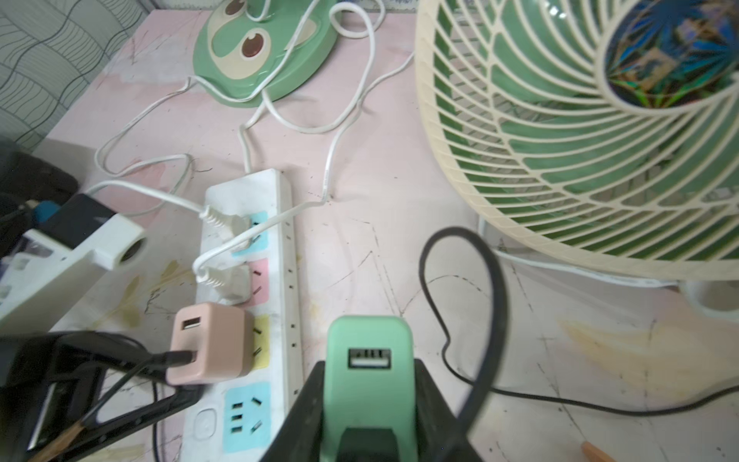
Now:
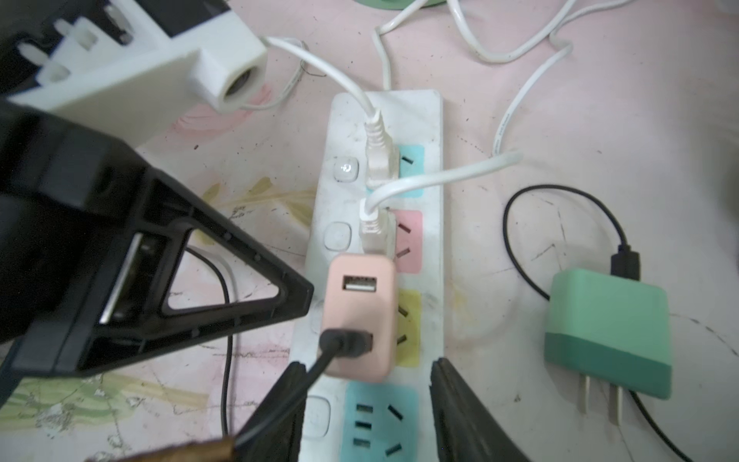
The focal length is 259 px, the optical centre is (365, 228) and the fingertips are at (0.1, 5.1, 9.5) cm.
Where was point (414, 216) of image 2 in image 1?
[263, 263]
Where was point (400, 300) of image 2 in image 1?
[254, 324]
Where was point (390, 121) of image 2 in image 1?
[242, 200]
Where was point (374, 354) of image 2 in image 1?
[197, 363]
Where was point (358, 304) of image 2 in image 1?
[188, 335]
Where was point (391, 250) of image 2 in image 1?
[245, 291]
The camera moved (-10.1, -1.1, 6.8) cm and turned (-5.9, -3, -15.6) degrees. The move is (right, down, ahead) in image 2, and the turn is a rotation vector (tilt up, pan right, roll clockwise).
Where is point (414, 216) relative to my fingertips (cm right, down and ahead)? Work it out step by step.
In image 1: (263, 263)
Lens distortion: small
Without the rotation = (263, 263) rotated by (5.9, 3, 15.6) degrees = (277, 210)
Shift in x = 277 - 414 = -137 px
Pixels from centre = 277 - 365 = -88 px
Depth = (focal length * move right - pixels from centre * move ahead) / shift = (259 * (-10.1) - (-88) * 6.8) / (-137) = (-2615.9 - (-598.4)) / (-137) = -2017.5 / (-137) = 14.7 cm
Right of the camera = (x - centre x) * depth / focal length = (414 - 365) * 14.7 / 259 = 2.8 cm
Down from the camera = (y - centre y) * depth / focal length = (216 - 228) * 14.7 / 259 = -0.7 cm
From the fingertips = (right, down, depth) - fingertips = (2.8, -0.7, 14.7) - (0.1, 5.1, 9.5) = (2.7, -5.8, 5.2) cm
Would the fingertips close on that exact spot? no
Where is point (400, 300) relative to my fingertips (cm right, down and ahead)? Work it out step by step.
In image 1: (254, 324)
Lens distortion: small
Without the rotation = (254, 324) rotated by (5.9, 3, 15.6) degrees = (255, 264)
Shift in x = 255 - 400 = -145 px
Pixels from centre = 255 - 365 = -110 px
Depth = (focal length * move right - pixels from centre * move ahead) / shift = (259 * (-10.1) - (-110) * 6.8) / (-145) = (-2615.9 - (-748)) / (-145) = -1867.9 / (-145) = 12.9 cm
Right of the camera: about 1.7 cm
Down from the camera: about 3.3 cm
From the fingertips = (right, down, depth) - fingertips = (1.7, 3.3, 12.9) - (0.1, 5.1, 9.5) = (1.6, -1.8, 3.4) cm
Would the fingertips close on that exact spot? no
